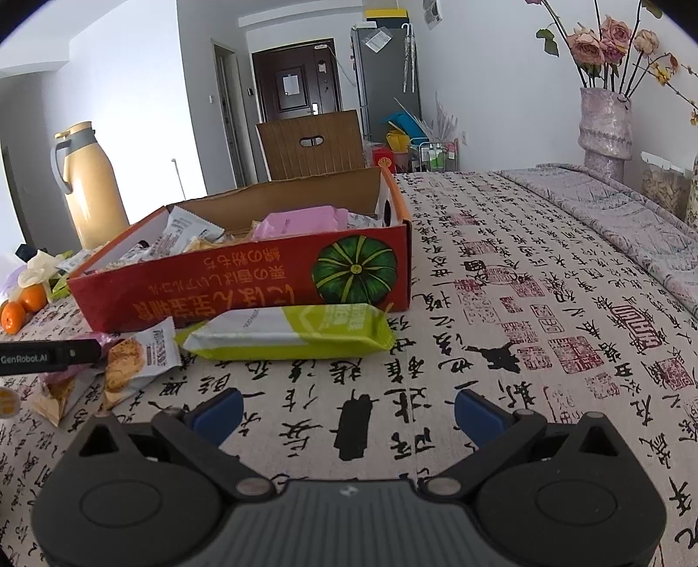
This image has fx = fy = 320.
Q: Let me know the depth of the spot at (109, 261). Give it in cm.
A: 28.8cm
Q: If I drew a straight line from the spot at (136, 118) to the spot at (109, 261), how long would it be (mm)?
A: 2847mm
